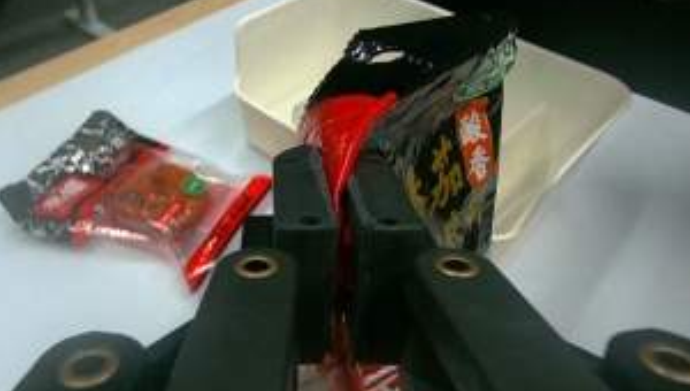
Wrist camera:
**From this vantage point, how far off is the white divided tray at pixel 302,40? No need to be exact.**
Approximately 40cm.

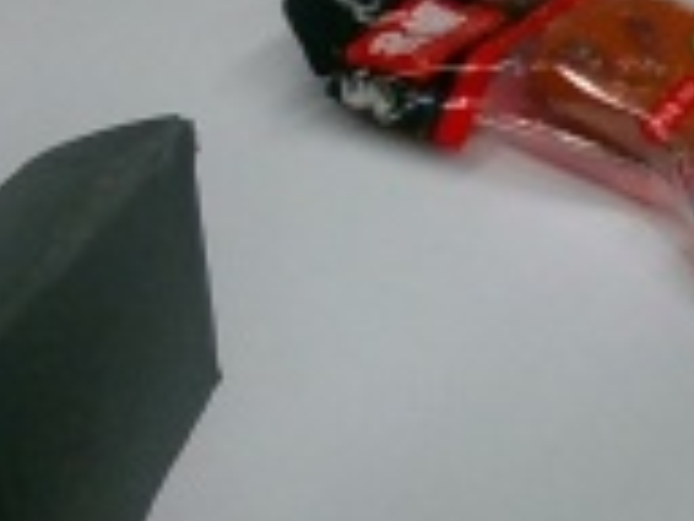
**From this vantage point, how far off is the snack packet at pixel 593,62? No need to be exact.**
Approximately 32cm.

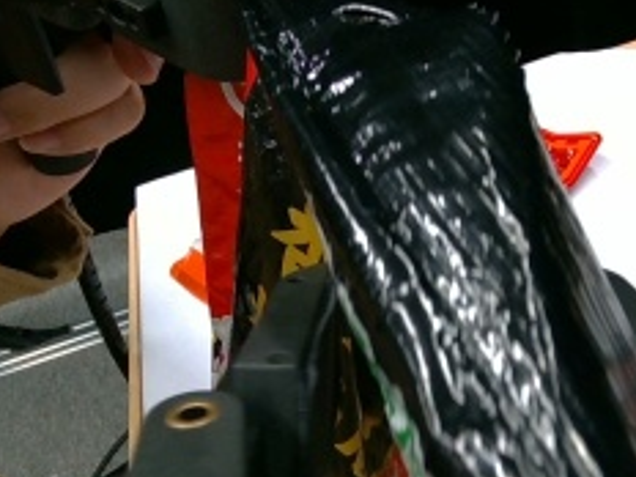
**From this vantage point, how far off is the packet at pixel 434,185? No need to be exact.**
Approximately 7cm.

